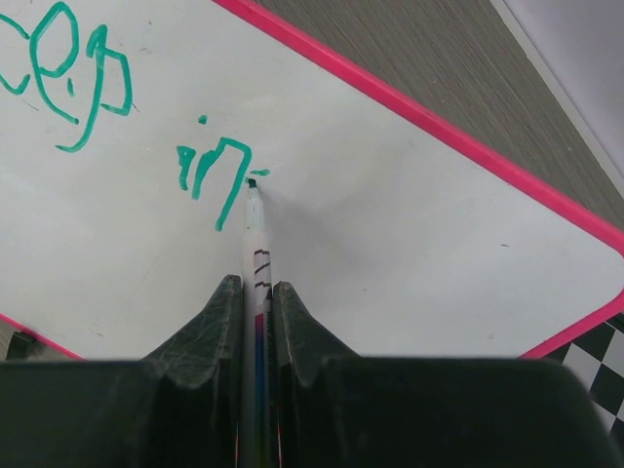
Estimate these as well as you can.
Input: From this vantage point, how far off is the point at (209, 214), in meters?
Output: 0.198 m.
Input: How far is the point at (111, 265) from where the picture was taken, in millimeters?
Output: 231 mm.
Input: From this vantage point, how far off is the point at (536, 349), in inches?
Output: 8.3 in.
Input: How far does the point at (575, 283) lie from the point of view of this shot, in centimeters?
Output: 18.8 cm.
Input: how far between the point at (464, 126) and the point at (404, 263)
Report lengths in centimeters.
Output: 29.0 cm.
